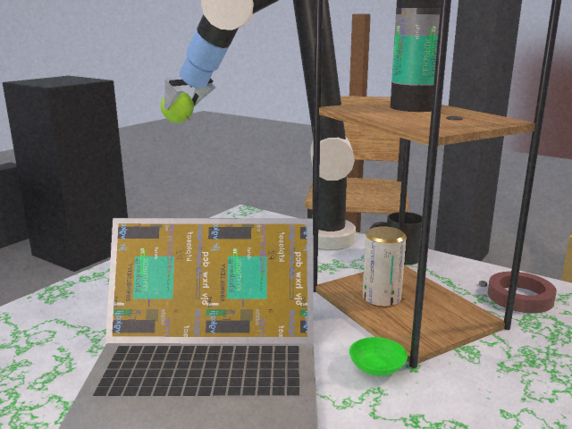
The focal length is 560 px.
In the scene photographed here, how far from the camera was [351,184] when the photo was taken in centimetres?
259.7

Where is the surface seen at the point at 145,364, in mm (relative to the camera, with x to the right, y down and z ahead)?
(-195, 207, 781)

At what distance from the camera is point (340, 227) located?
1190 mm

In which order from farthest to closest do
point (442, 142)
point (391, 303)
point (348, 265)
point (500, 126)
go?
1. point (348, 265)
2. point (391, 303)
3. point (500, 126)
4. point (442, 142)

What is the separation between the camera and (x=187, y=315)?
2.745 feet

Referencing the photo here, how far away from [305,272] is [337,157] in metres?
0.344

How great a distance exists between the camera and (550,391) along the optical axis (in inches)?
29.01

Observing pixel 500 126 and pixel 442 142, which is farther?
pixel 500 126

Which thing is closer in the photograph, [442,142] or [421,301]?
[442,142]

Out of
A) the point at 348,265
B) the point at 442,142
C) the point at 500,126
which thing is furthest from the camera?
the point at 348,265

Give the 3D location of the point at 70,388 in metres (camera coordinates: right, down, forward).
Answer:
(-0.287, 0.232, 0.753)

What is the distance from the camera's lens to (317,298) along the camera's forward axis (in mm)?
980

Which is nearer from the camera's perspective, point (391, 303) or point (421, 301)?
point (421, 301)

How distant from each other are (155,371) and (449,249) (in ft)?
7.001

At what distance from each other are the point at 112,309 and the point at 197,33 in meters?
0.514

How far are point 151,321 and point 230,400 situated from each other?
0.197 meters

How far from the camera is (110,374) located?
758 mm

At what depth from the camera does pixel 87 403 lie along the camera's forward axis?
0.705 m

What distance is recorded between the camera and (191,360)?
789mm

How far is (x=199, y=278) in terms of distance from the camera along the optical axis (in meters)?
0.846

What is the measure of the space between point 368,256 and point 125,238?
0.384 metres

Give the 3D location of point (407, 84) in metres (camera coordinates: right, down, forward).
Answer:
(0.186, -0.198, 0.847)

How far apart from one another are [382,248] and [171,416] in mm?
406
